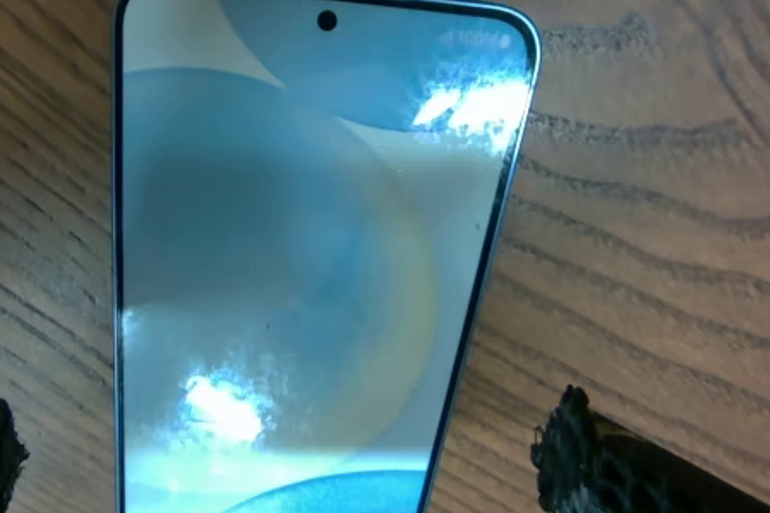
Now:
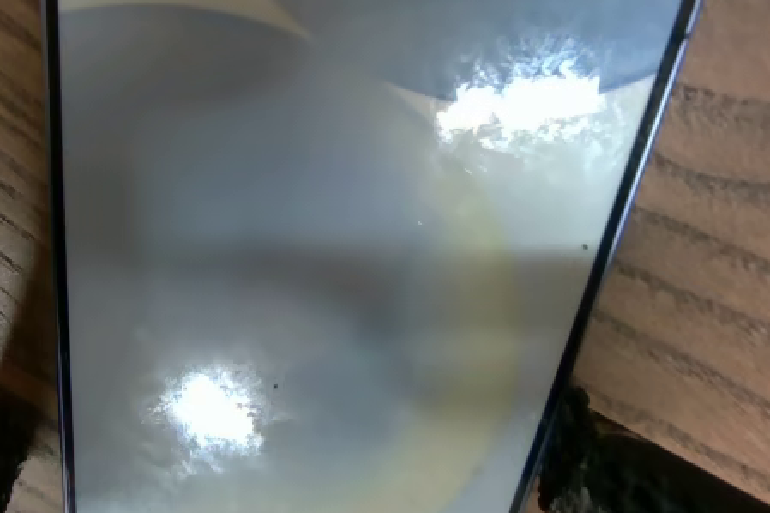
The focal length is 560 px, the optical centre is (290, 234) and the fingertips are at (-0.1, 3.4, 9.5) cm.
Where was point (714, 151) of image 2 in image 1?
[574, 161]
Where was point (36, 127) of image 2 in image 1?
[102, 147]
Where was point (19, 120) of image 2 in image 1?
[90, 141]
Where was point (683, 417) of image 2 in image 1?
[571, 357]
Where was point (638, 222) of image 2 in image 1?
[524, 210]
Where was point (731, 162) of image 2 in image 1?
[587, 168]
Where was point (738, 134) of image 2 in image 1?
[589, 149]
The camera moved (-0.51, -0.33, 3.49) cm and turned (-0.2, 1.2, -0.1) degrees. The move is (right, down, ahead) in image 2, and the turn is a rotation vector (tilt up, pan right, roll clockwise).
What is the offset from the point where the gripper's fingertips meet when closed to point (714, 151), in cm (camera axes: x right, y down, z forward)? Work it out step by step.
Match in image 1: (574, 161)
Lens distortion: small
With the camera's turn undone = (574, 161) rotated by (0.2, -1.2, 0.1) degrees = (560, 160)
Parallax in x = 560 - 714 = -154 px
Pixels from centre = 560 - 290 = 270 px
Depth = (focal length * move right - pixels from centre * move ahead) / parallax = (560 * (-0.51) - 270 * 3.49) / (-154) = (-285.6 - 942.3) / (-154) = -1227.9 / (-154) = 8.0 cm
Right of the camera = (x - centre x) * depth / focal length = (714 - 290) * 8.0 / 560 = 6.1 cm
Down from the camera = (y - centre y) * depth / focal length = (151 - 234) * 8.0 / 560 = -1.2 cm
Offset = (right, down, depth) - fingertips = (6.1, -1.2, 8.0) - (-0.1, 3.4, 9.5) = (6.2, -4.6, -1.5) cm
Between the fingers? no
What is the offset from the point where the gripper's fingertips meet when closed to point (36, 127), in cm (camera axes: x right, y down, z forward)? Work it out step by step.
Match in image 1: (102, 147)
Lens distortion: small
With the camera's turn undone = (102, 147) rotated by (0.2, -1.2, 0.1) degrees = (89, 144)
Parallax in x = 89 - 36 = 53 px
Pixels from centre = 89 - 290 = -201 px
Depth = (focal length * move right - pixels from centre * move ahead) / parallax = (560 * (-0.51) - (-201) * 3.49) / 53 = (-285.6 - (-701.49)) / 53 = 415.89 / 53 = 7.8 cm
Right of the camera = (x - centre x) * depth / focal length = (36 - 290) * 7.8 / 560 = -3.5 cm
Down from the camera = (y - centre y) * depth / focal length = (127 - 234) * 7.8 / 560 = -1.5 cm
Offset = (right, down, depth) - fingertips = (-3.5, -1.5, 7.8) - (-0.1, 3.4, 9.5) = (-3.4, -4.9, -1.7) cm
Between the fingers? no
